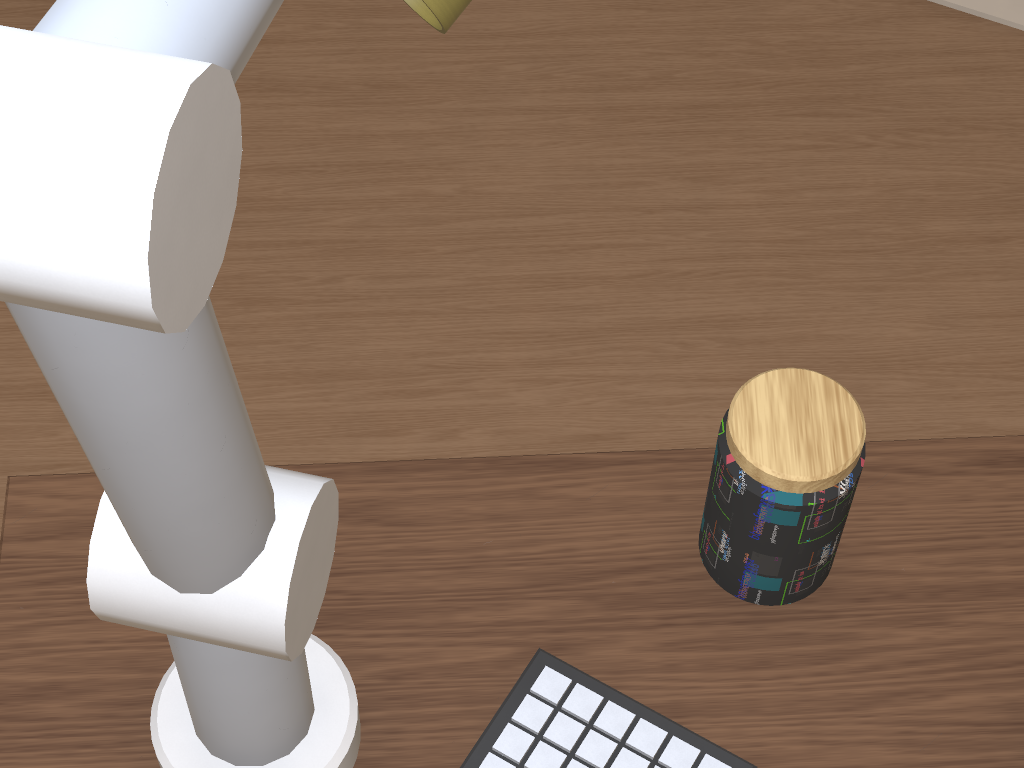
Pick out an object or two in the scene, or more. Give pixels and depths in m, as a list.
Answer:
- jar (781,485): 0.920 m

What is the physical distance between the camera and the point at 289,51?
2.406m

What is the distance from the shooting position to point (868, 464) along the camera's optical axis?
42.27 inches

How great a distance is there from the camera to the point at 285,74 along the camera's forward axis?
2382mm

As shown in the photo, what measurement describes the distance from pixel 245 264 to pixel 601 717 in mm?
1331

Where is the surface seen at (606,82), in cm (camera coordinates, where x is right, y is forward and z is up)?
(12.1, 238.3, 38.7)

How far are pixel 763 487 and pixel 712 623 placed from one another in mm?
116

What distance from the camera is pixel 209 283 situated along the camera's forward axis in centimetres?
56.8

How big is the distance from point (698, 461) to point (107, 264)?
23.94 inches

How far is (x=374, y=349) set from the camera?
213.3 cm

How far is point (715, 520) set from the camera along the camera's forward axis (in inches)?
38.71

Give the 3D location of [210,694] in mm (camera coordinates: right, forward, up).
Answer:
(-140, 861, -144)

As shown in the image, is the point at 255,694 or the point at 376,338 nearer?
the point at 255,694

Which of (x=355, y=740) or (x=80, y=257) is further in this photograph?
(x=355, y=740)

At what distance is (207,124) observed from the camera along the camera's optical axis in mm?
536

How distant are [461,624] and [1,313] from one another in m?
1.294

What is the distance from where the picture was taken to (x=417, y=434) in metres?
2.066

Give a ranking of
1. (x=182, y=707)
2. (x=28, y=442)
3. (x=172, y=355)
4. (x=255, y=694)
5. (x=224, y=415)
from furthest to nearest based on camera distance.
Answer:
(x=28, y=442) > (x=182, y=707) > (x=255, y=694) > (x=224, y=415) > (x=172, y=355)
